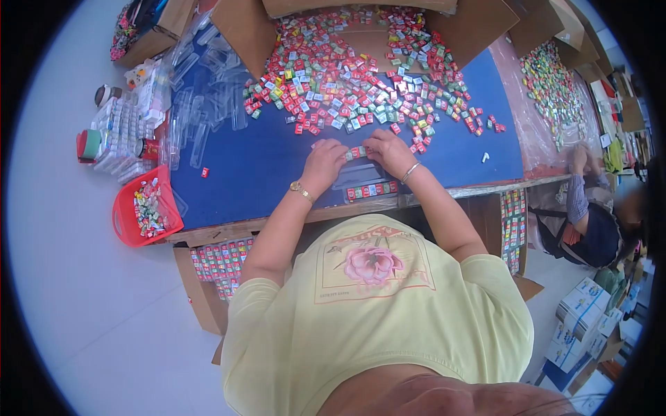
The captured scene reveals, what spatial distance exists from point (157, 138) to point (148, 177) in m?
0.142

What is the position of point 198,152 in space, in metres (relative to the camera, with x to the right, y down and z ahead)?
(-0.396, -0.170, 0.516)

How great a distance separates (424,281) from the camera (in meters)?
0.228

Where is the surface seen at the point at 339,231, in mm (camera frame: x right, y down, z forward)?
(10, 40, 412)

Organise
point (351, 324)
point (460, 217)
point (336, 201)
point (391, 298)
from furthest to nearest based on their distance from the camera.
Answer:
1. point (336, 201)
2. point (460, 217)
3. point (391, 298)
4. point (351, 324)

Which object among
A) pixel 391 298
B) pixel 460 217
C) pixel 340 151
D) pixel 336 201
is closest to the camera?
pixel 391 298

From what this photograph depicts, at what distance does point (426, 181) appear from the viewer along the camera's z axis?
0.397 m

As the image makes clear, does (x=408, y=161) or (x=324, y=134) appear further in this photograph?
(x=324, y=134)

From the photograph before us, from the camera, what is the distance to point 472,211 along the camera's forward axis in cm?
60.9

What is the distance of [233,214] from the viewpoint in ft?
1.761

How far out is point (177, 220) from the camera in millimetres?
540

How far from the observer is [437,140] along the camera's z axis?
483 mm

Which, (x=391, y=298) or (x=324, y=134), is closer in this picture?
(x=391, y=298)

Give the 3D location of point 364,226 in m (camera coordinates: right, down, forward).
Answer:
(0.057, 0.030, 0.398)

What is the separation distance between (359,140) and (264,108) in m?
0.261

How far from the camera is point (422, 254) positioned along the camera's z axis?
0.885ft

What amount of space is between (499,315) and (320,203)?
451 mm

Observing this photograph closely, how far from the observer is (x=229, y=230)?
1.688ft

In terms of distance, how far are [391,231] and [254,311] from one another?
0.840 feet

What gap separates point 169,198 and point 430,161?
77.1 cm

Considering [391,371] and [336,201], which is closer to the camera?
[391,371]

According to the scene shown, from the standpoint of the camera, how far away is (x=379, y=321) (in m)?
0.194

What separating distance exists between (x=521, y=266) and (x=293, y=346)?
3.249 ft
